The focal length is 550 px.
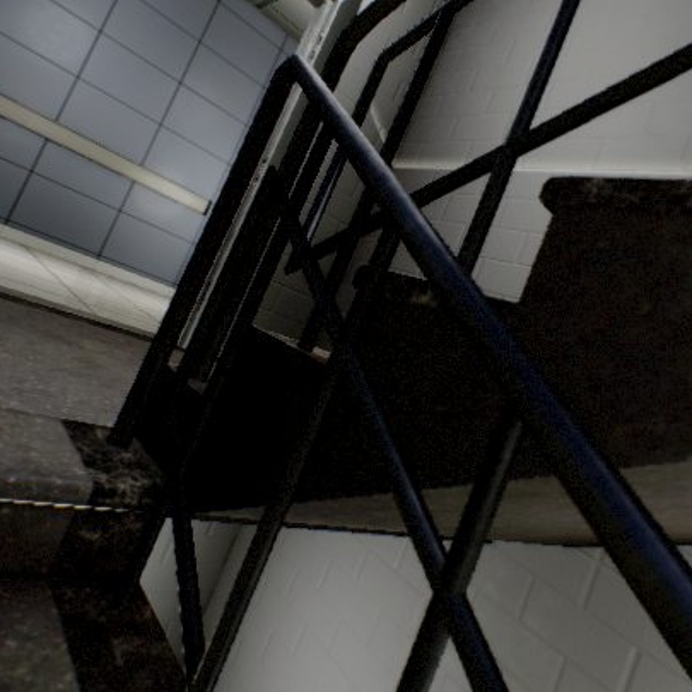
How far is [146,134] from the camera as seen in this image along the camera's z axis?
18.2 feet

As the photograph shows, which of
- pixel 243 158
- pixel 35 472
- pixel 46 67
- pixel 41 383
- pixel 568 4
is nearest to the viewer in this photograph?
pixel 568 4

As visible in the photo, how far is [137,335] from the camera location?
2752mm

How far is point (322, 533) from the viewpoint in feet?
9.79

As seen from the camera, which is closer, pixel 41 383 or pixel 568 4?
pixel 568 4

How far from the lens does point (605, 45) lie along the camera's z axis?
2447mm

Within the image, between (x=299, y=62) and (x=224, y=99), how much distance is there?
5.32 m

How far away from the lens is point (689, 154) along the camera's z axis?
6.61 ft

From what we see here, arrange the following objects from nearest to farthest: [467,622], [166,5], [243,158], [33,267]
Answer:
1. [467,622]
2. [243,158]
3. [33,267]
4. [166,5]

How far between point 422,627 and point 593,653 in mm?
1681

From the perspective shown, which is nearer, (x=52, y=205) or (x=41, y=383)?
(x=41, y=383)

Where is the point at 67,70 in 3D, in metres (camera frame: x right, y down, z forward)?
(-2.55, -2.56, 5.04)

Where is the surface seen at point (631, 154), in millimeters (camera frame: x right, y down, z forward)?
(1246, -837, 2202)

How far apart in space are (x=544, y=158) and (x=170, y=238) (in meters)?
4.49

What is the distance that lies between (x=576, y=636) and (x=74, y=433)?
1724 millimetres

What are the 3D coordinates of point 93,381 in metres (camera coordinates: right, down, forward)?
(-0.71, 0.09, 1.66)

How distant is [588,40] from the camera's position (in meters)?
2.53

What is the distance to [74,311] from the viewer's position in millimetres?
2711

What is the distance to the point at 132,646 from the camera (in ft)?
3.14

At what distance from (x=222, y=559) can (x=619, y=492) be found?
3.39 m

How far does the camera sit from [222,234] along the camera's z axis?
1.23 metres

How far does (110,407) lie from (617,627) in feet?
5.62
